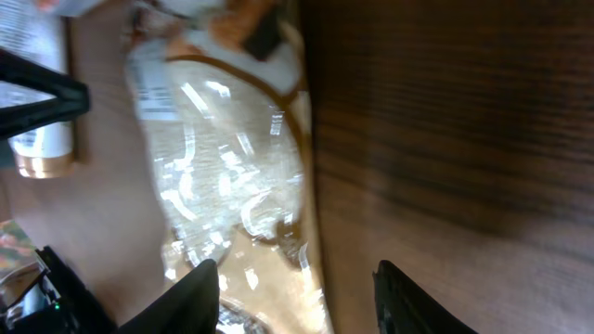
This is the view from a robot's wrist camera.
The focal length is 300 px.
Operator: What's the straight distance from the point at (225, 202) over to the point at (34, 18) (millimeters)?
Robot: roughly 251 millimetres
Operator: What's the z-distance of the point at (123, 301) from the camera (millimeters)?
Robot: roughly 365 millimetres
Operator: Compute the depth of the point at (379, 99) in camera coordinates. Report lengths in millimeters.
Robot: roughly 107 millimetres
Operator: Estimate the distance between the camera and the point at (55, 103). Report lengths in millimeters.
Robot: roughly 167 millimetres
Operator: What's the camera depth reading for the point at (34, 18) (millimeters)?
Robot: roughly 250 millimetres
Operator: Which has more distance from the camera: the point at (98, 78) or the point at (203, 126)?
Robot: the point at (98, 78)
